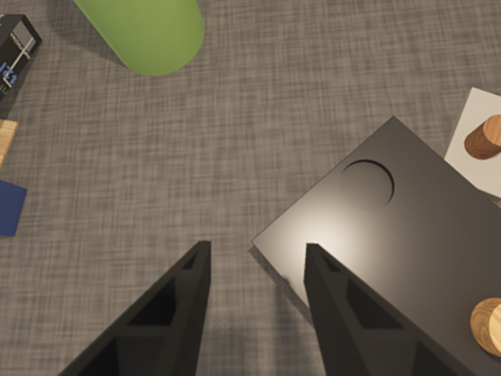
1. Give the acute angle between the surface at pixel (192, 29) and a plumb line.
1°
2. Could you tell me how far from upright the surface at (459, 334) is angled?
90°
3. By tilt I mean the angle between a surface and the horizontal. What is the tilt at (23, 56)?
90°
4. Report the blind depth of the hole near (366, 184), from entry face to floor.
0.2 in
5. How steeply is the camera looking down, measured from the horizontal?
74°
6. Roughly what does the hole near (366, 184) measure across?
1.4 in
